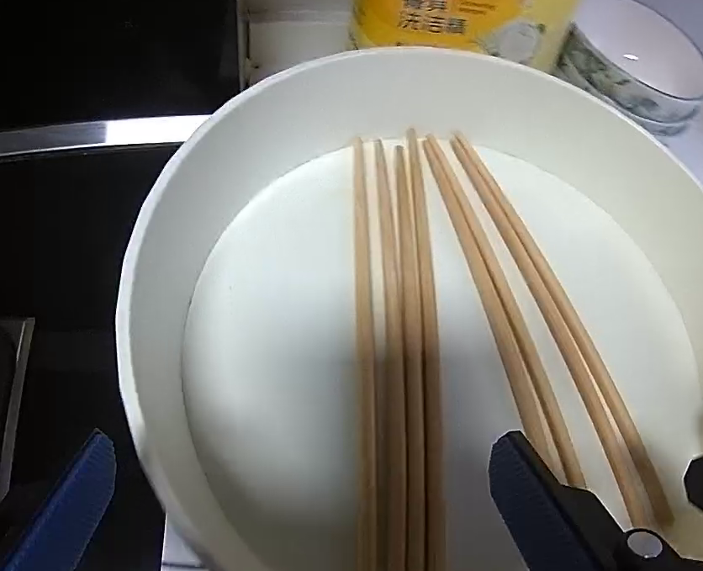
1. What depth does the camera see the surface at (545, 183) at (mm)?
288 millimetres.
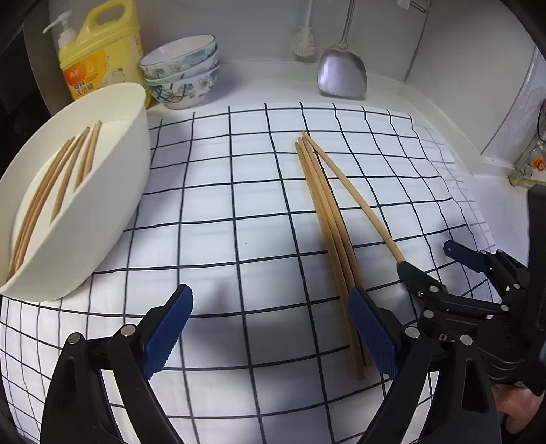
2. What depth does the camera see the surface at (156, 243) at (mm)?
160 millimetres.
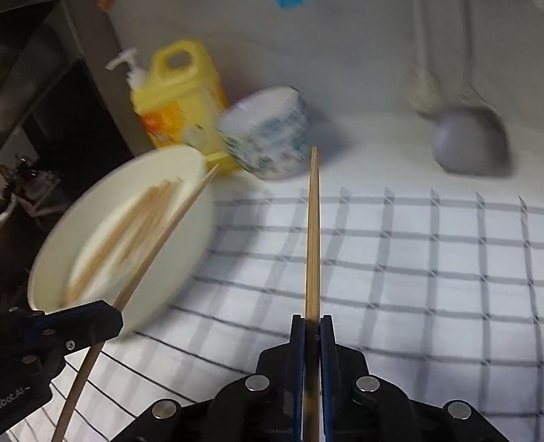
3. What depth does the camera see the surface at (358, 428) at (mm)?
60 millimetres.
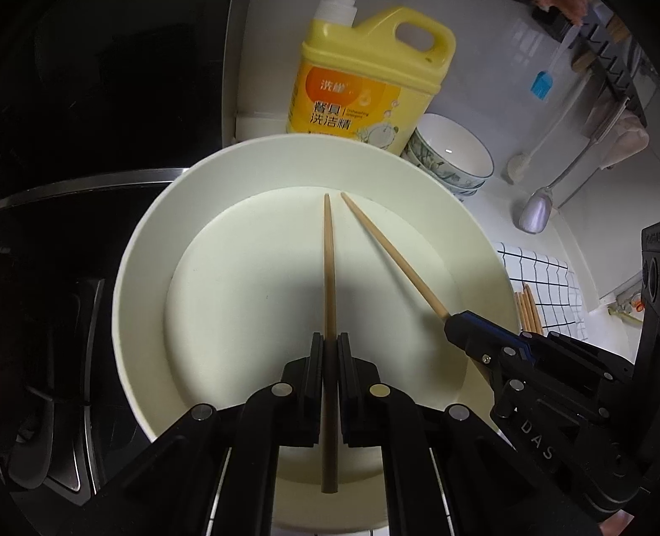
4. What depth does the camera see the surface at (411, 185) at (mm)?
235 millimetres.
